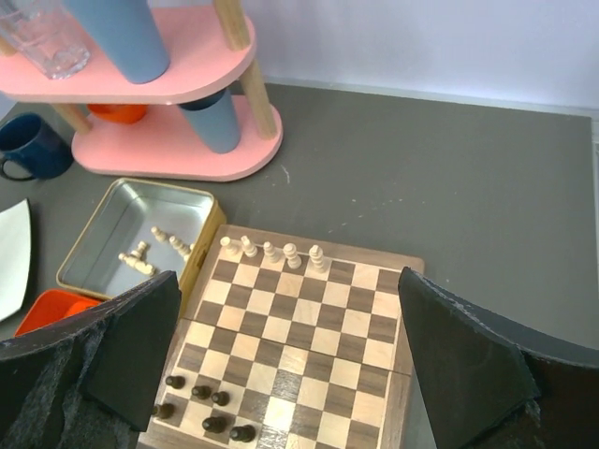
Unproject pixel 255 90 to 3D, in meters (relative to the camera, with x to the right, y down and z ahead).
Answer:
(-0.061, -0.192, 0.511)

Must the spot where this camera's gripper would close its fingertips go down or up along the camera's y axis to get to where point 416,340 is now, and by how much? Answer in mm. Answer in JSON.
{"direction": "down", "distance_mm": 19}

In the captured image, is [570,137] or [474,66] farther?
[474,66]

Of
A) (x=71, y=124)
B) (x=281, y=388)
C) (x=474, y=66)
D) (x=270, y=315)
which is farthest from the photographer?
(x=71, y=124)

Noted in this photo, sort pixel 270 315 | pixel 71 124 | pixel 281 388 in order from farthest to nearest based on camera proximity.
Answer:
pixel 71 124
pixel 270 315
pixel 281 388

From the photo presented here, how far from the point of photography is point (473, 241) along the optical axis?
490 mm

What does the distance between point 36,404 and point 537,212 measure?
0.573 m

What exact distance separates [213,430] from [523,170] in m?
0.536

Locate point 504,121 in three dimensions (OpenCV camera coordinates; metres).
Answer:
(0.327, -0.170, 0.580)

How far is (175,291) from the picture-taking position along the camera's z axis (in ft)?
0.461

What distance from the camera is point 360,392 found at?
399 millimetres

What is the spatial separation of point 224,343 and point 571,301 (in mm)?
422

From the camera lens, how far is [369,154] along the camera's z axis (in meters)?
0.587

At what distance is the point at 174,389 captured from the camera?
1.415 feet

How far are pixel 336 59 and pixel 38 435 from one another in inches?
27.11

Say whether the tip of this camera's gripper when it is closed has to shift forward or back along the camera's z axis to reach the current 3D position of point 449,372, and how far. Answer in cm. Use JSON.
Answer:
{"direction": "back", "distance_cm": 4.9}

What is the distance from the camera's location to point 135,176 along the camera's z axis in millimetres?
642

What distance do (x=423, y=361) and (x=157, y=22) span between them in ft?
1.857

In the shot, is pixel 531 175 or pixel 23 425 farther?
pixel 531 175

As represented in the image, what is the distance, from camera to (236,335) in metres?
0.452

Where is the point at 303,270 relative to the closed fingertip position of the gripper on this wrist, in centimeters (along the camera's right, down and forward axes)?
(0.9, 3.6, 33.1)

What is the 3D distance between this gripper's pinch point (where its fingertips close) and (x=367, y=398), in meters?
0.307

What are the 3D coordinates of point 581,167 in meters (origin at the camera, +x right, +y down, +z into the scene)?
(0.405, -0.086, 0.520)

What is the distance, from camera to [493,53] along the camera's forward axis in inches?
21.93

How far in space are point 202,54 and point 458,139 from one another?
1.306 feet

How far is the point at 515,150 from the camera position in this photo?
21.69 inches

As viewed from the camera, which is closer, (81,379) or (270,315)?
(81,379)
